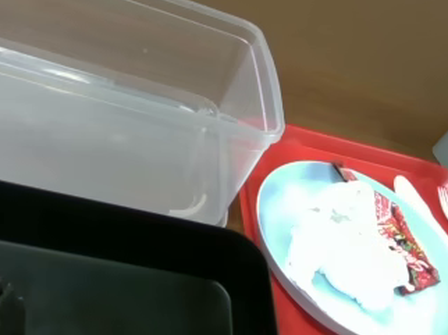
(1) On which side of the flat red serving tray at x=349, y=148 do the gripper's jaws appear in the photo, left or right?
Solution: left
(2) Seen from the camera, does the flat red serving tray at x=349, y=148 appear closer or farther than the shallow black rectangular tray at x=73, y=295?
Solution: farther
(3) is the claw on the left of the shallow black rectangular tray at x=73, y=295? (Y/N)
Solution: N
